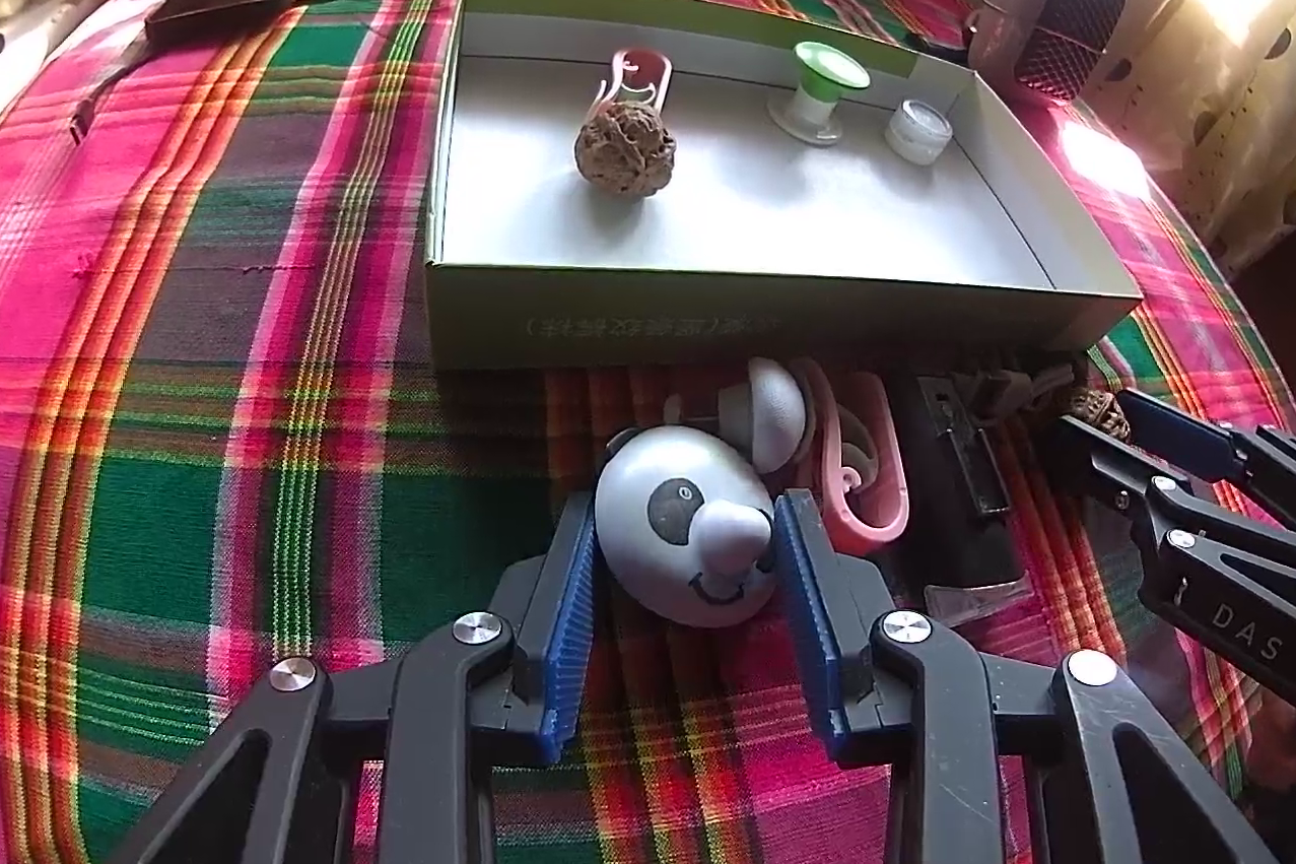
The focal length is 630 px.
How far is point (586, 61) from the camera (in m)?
0.228
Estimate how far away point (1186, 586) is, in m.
0.100
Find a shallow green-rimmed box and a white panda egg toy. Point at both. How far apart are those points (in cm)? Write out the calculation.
Shallow green-rimmed box: pixel (774, 243), depth ≈ 19.6 cm
White panda egg toy: pixel (684, 513), depth ≈ 11.2 cm
Offset in the image plane ≈ 7.0 cm
Depth offset = 19.6 - 11.2 = 8.4 cm
Total distance = √(offset in the image plane² + depth offset²) = √(7.0² + 8.4²) = 10.9 cm
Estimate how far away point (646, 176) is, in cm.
17.4
